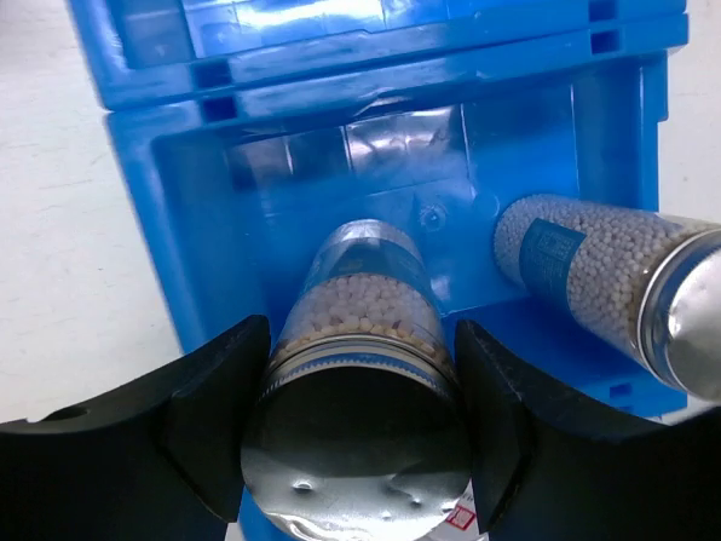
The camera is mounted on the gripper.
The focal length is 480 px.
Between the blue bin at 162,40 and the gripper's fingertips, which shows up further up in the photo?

the blue bin at 162,40

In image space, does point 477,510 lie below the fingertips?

yes

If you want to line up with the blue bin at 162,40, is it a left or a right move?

left

